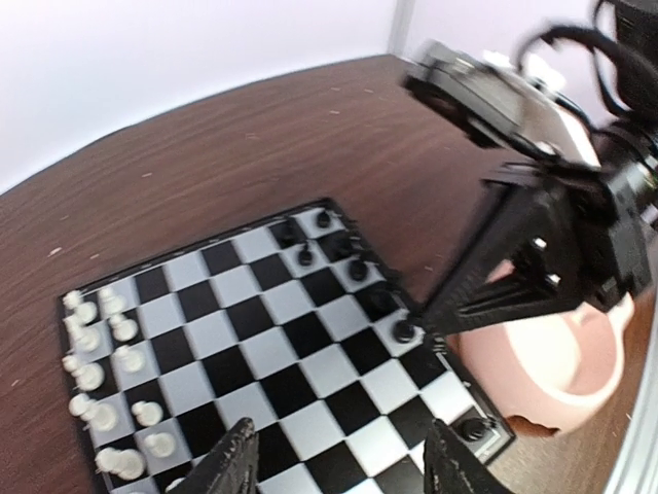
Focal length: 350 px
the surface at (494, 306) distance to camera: 0.155 m
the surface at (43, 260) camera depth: 0.267 m
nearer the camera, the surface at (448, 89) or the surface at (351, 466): the surface at (448, 89)
